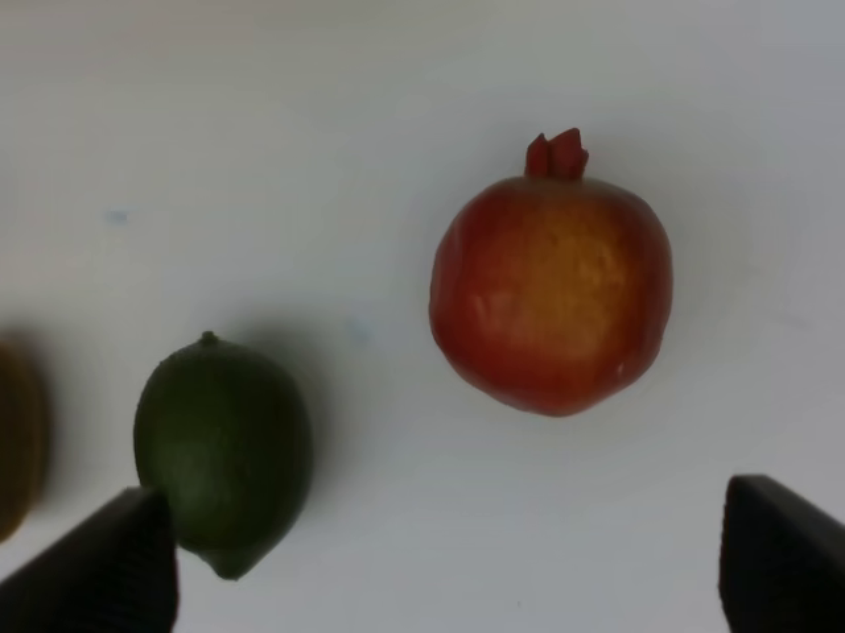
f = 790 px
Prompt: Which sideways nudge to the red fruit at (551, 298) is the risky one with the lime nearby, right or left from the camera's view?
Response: left

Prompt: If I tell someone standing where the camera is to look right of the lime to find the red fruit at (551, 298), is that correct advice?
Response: yes

